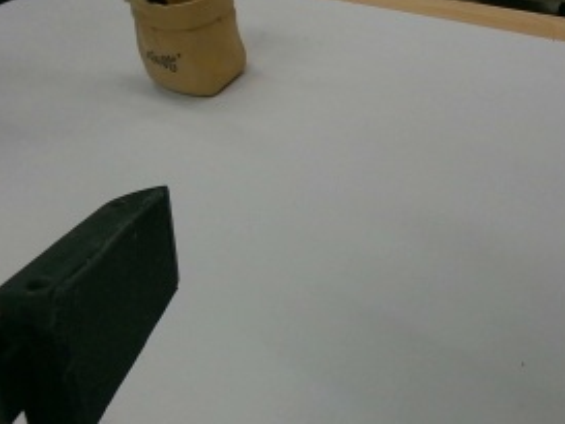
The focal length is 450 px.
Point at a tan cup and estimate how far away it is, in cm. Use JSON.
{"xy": [193, 52], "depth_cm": 33.4}
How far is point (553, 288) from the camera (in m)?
0.22
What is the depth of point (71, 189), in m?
0.29
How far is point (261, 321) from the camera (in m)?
0.21
